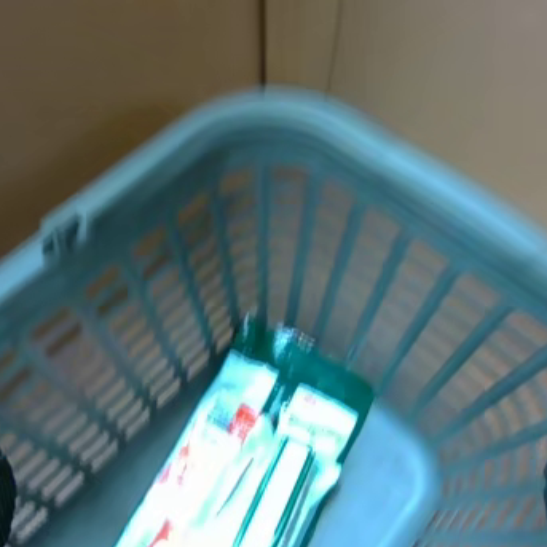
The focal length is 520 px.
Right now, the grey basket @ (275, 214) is 0.289 m from the gripper tips.
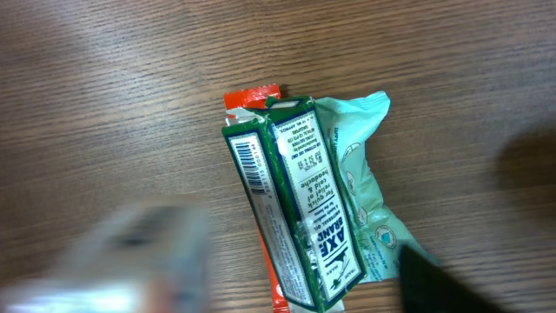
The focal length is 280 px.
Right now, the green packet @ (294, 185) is 0.031 m from the gripper tips.
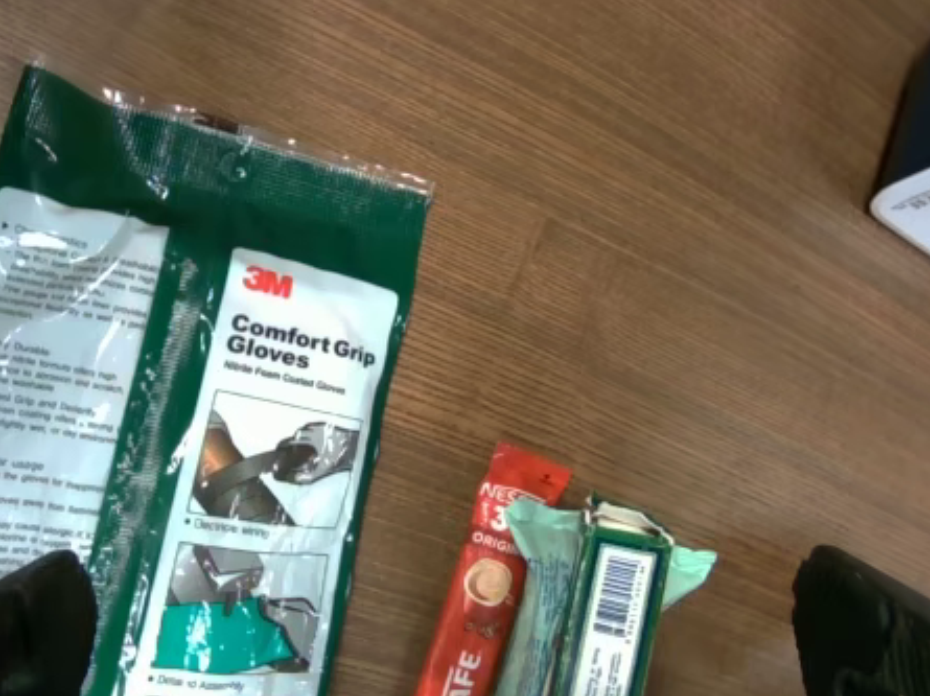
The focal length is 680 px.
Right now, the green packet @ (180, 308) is 0.154 m from the gripper tips.
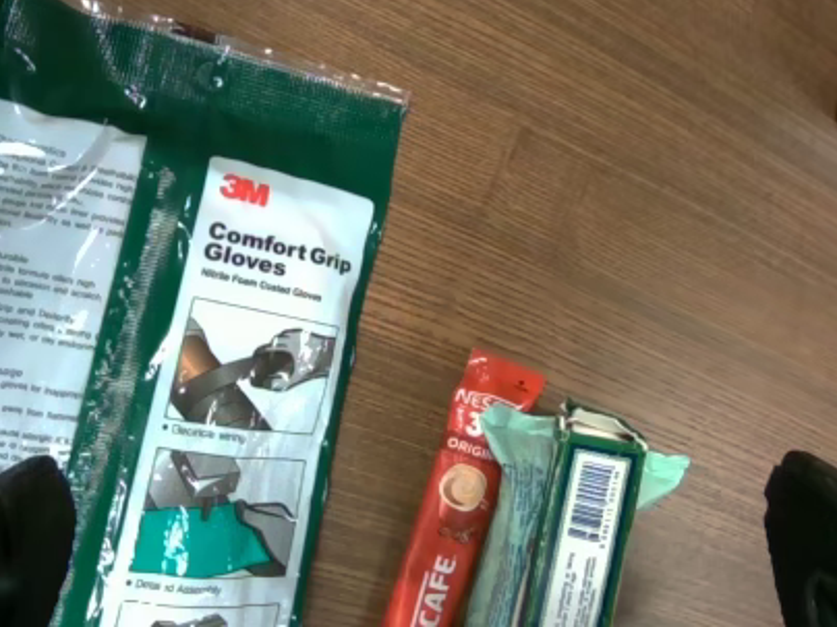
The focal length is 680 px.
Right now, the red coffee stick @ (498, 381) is 0.163 m from the gripper tips.
